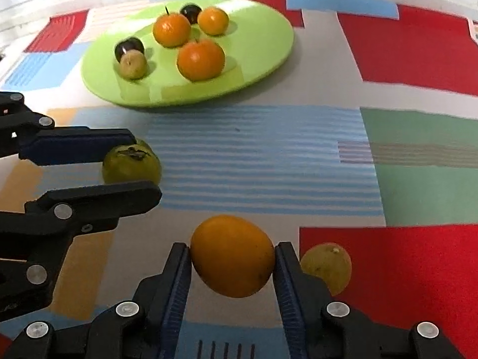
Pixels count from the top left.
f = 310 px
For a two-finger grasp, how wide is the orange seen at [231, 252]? About 3.3 centimetres
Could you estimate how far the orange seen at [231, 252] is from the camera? About 10.6 centimetres
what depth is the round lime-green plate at About 28.8 centimetres
